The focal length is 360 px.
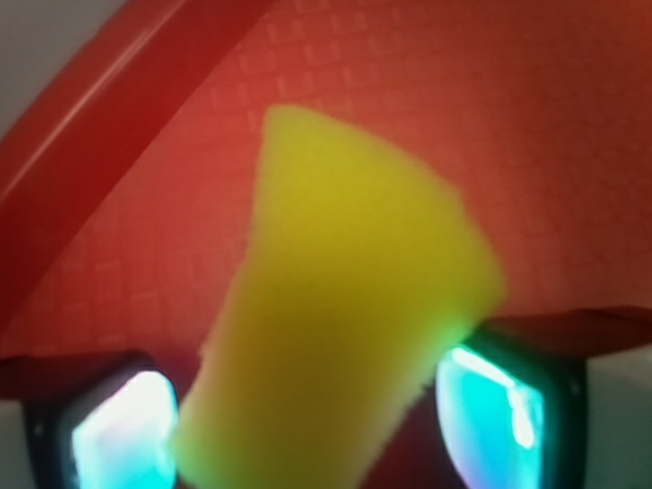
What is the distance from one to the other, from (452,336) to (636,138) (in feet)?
0.24

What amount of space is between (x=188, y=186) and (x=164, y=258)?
0.02 meters

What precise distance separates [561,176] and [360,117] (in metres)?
0.05

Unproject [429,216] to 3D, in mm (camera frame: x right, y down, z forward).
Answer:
(24, -6, 82)

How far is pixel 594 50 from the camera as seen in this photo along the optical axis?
0.09 metres

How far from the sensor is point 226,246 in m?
0.08

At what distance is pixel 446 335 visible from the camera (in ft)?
0.25

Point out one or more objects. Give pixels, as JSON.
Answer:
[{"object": "sponge", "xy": [351, 308]}]

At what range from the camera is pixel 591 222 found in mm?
85

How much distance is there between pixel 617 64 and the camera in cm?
9.3

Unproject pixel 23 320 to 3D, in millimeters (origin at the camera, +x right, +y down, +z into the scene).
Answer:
(-69, 17, 75)

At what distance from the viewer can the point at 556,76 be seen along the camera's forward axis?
0.09m

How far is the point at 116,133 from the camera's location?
0.08 metres

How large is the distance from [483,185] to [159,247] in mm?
76

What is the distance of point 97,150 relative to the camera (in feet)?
0.24
